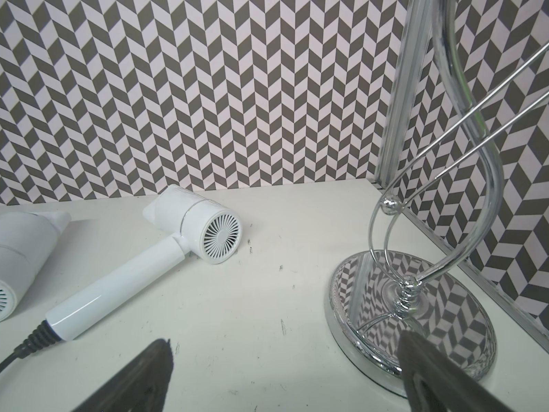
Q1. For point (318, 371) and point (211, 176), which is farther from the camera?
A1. point (211, 176)

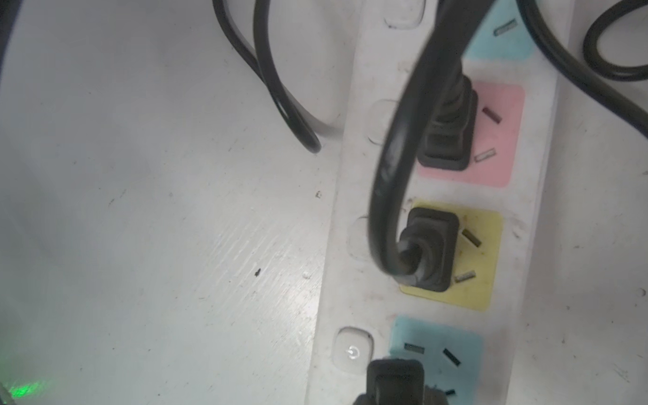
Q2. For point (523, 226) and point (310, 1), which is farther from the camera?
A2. point (310, 1)

